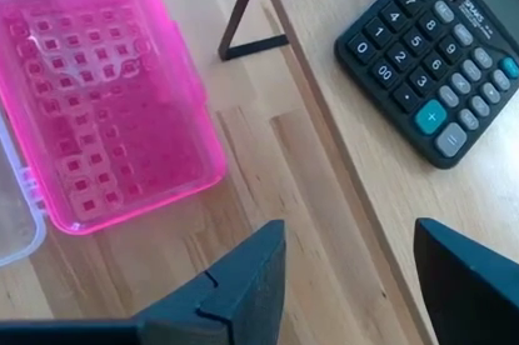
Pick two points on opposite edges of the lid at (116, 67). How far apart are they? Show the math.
Real size ≈ 14.9 cm
Opposite edges: (6, 109), (183, 42)
Size in the image = √((183 − 6)² + (109 − 42)²) = 189 px
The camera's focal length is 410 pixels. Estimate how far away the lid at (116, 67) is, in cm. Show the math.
Depth = focal length × real size / size in the image = 410 × 14.9 / 189 = 32.3 cm
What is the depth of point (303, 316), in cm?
38.0
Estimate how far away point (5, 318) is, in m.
0.290
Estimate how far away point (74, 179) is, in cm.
32.2
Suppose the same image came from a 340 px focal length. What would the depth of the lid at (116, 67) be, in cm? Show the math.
Depth = focal length × real size / size in the image = 340 × 14.9 / 189 = 26.8 cm
